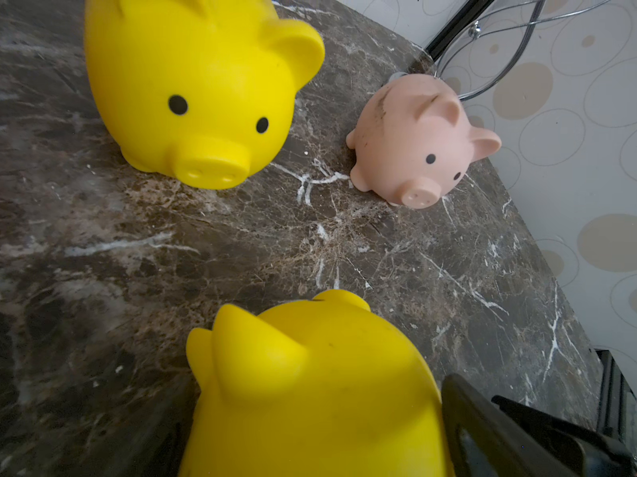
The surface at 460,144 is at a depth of 221 millimeters.
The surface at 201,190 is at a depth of 180 millimeters.
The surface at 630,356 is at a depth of 526 millimeters.
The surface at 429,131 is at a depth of 212 millimeters.
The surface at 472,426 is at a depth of 78 millimeters.
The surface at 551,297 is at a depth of 475 millimeters.
